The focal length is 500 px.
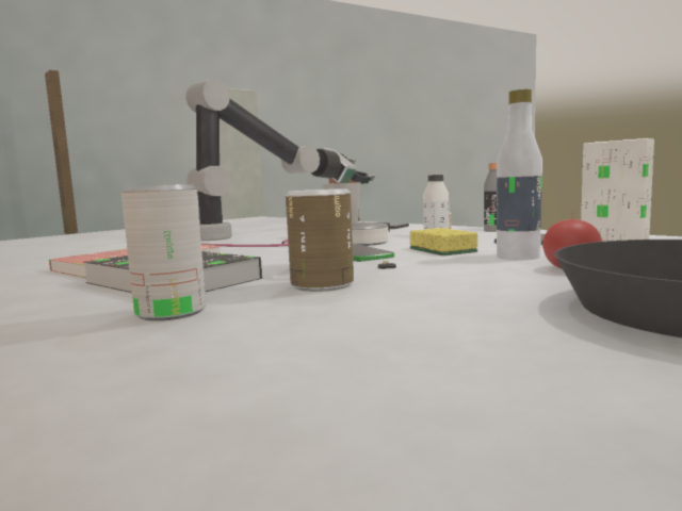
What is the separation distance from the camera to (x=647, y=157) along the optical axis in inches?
29.53

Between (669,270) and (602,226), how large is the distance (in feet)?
1.00

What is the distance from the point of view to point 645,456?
21.2cm

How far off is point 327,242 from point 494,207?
1.965 ft

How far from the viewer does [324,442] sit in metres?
0.23

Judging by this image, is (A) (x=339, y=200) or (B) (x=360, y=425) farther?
(A) (x=339, y=200)

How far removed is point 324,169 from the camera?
1311 mm

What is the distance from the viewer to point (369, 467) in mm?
212

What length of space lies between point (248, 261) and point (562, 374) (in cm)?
41.0

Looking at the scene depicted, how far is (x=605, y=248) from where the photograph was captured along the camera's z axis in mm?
524

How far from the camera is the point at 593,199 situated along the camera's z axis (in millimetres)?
805

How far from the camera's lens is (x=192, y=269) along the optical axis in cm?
46.4

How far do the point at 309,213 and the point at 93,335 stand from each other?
0.24 metres

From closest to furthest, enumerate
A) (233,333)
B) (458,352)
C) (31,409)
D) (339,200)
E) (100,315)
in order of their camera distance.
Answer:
1. (31,409)
2. (458,352)
3. (233,333)
4. (100,315)
5. (339,200)

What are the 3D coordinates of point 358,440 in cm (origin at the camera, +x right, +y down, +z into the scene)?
(0.8, 8.6, 23.4)

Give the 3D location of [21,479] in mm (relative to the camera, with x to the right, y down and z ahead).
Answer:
(-136, 95, 214)
